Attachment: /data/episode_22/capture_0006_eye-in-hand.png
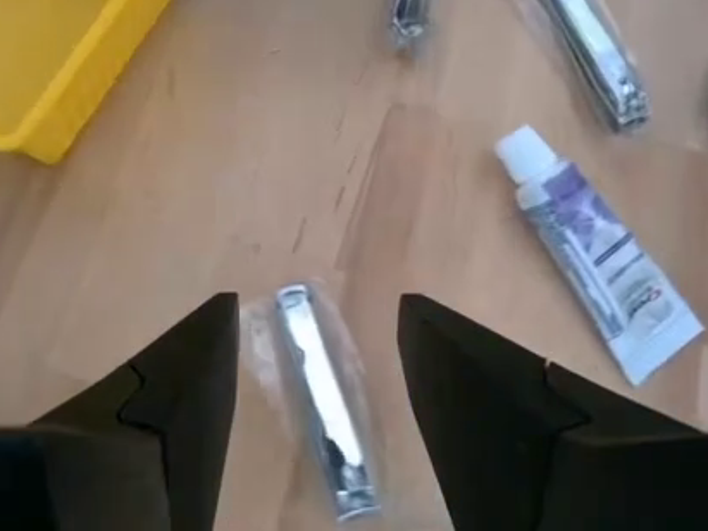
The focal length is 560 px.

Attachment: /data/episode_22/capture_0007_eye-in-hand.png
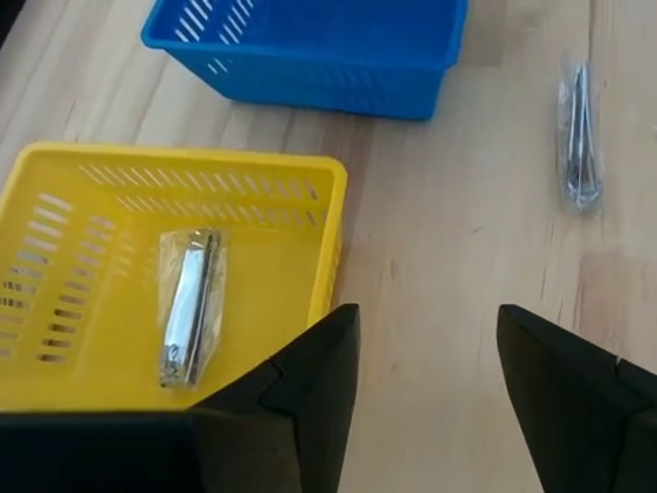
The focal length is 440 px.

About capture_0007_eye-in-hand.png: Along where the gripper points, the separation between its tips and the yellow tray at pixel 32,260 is 9cm.
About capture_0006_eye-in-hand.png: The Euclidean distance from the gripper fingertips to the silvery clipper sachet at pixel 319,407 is 9cm.
